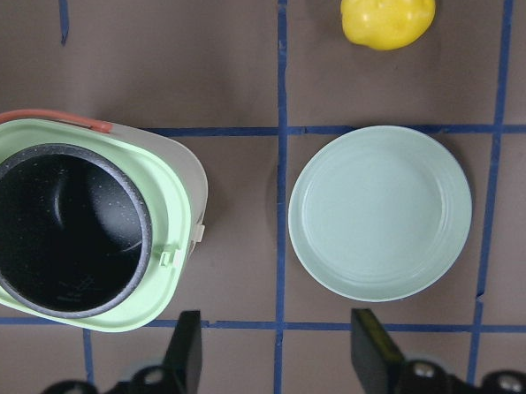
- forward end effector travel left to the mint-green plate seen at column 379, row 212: 12.3 in
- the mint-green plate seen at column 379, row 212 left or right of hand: Right
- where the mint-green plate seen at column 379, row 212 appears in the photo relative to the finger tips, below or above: Above
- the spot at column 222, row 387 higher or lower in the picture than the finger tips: Lower
